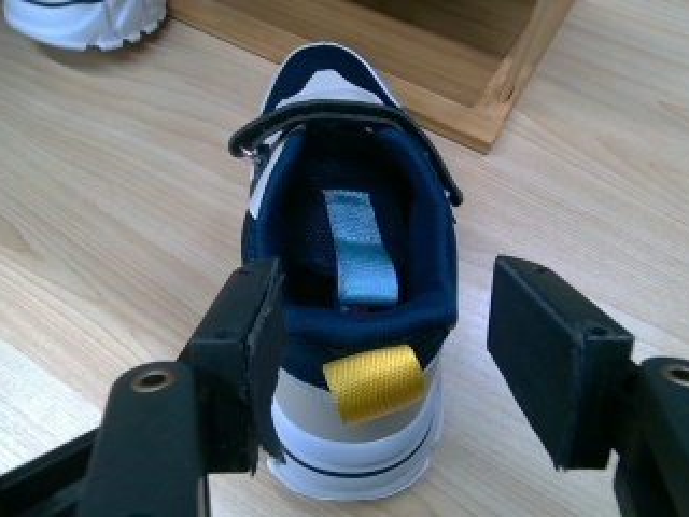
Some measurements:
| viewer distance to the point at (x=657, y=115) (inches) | 11.6 |
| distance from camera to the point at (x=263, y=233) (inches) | 6.0 |
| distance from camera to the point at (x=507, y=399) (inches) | 8.3 |
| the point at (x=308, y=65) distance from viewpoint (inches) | 9.4 |
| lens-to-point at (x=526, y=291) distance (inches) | 3.4 |
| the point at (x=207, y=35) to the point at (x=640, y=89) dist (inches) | 11.6 |
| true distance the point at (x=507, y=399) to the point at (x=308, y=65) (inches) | 7.4 |
